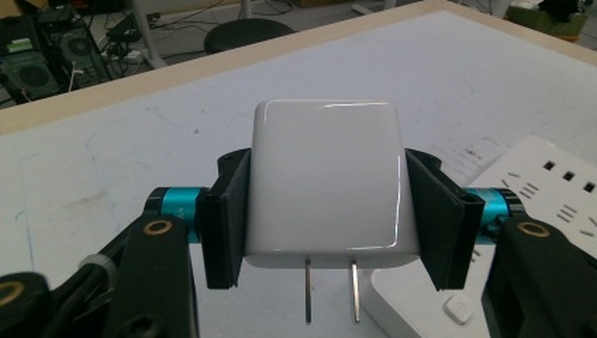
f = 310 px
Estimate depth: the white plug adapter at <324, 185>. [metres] about 0.079 metres
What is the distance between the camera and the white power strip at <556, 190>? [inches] about 8.8 inches
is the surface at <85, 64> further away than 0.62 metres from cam yep
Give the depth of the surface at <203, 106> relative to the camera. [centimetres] about 33.3 centimetres
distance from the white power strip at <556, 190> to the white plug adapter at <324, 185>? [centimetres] about 23.4 centimetres
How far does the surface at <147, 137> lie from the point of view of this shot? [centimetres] about 29.6 centimetres
